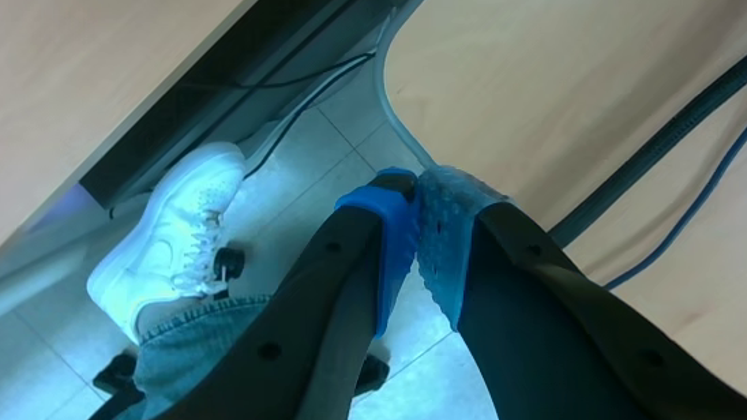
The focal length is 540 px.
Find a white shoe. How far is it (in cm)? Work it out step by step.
Pixel: (164, 261)
Edge pixels: (122, 329), (243, 166)
Apparent span = sqrt((243 - 122)^2 + (329 - 166)^2) = 203 px
Real span ≈ 25.2 cm
Distance from the camera = focal length * real span / apparent span = 540 * 25.2 / 203 = 67.0 cm
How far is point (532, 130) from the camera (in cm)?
37.1
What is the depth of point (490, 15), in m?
0.36
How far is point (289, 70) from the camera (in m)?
0.67
